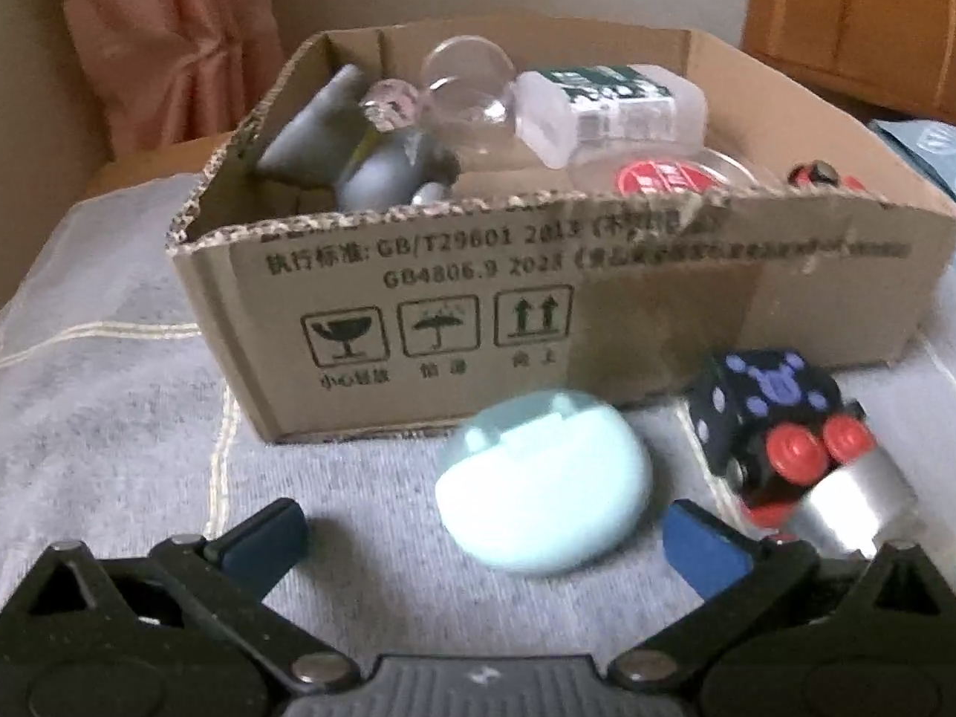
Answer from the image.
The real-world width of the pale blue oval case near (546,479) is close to 56 millimetres.
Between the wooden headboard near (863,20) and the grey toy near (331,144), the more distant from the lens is the wooden headboard.
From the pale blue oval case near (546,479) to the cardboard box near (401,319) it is 54 millimetres.
